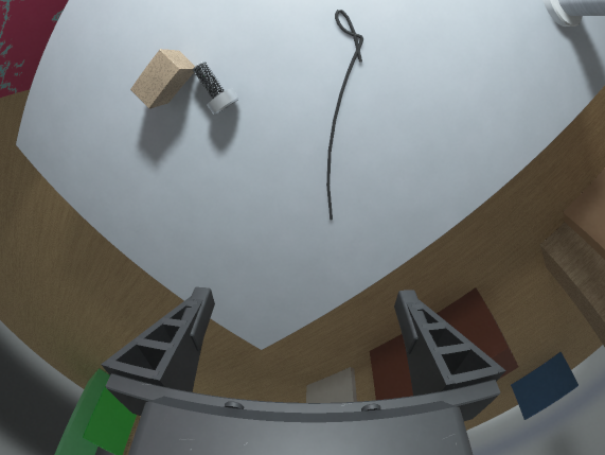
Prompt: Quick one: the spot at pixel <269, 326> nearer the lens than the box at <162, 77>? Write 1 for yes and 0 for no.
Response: 0

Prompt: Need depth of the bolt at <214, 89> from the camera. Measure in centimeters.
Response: About 29.5 cm from the camera.

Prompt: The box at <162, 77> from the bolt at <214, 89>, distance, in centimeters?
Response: Around 6.5 cm, point to point.

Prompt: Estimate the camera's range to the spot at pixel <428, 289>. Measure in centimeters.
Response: That's 129.4 cm.

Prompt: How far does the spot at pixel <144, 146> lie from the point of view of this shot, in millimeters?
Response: Its depth is about 359 mm.

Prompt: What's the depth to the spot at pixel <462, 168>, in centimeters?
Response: Around 36.0 cm.

